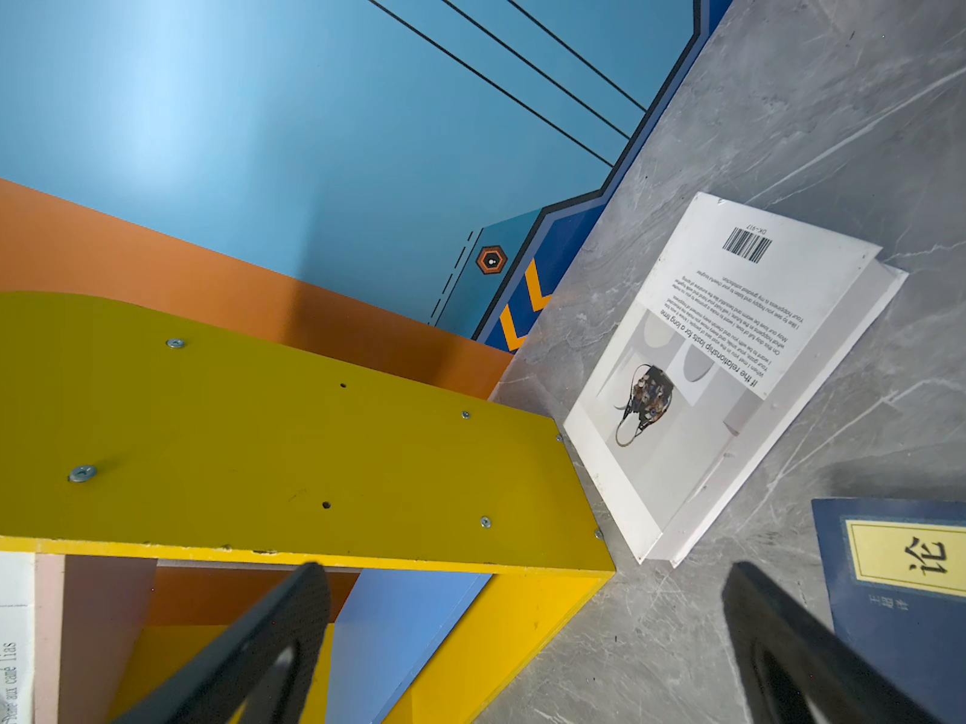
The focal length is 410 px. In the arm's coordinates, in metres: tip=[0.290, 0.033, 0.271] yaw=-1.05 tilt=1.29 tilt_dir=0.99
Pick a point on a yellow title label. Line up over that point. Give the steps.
Yellow title label: pixel (901, 554)
Going straight down, the gripper lands at: (929, 602)
Offset right in the picture ≈ -0.002 m
Offset up in the picture ≈ 0.021 m
Picture right, in the arm's axes = (cos(yaw), sin(yaw)) = (cos(-1.05), sin(-1.05)) = (0.498, -0.867)
Picture up, in the arm's axes = (-sin(yaw), cos(yaw)) = (0.867, 0.498)
Move = offset right × picture right + offset up × picture up = -0.002 × (0.498, -0.867) + 0.021 × (0.867, 0.498) = (0.017, 0.012) m
Goal = tip + move = (0.290, 0.033) + (0.017, 0.012) = (0.307, 0.045) m
Length of the move = √(0.017² + 0.012²) = 0.021 m
Lined up before moving (within 0.02 m)? 0.021 ≥ 0.02, so no
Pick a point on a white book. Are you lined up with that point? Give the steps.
White book: pixel (764, 292)
Going straight down, the gripper lands at: (929, 602)
Offset right in the picture ≈ -0.007 m
Offset up in the picture ≈ 0.181 m
Picture right, in the arm's axes = (cos(yaw), sin(yaw)) = (cos(-1.05), sin(-1.05)) = (0.498, -0.867)
Picture up, in the arm's axes = (-sin(yaw), cos(yaw)) = (0.867, 0.498)
Move = offset right × picture right + offset up × picture up = -0.007 × (0.498, -0.867) + 0.181 × (0.867, 0.498) = (0.153, 0.096) m
Goal = tip + move = (0.290, 0.033) + (0.153, 0.096) = (0.443, 0.129) m
Length of the move = √(0.153² + 0.096²) = 0.181 m
Lined up (within 0.02 m)? 0.181 ≥ 0.02, so no
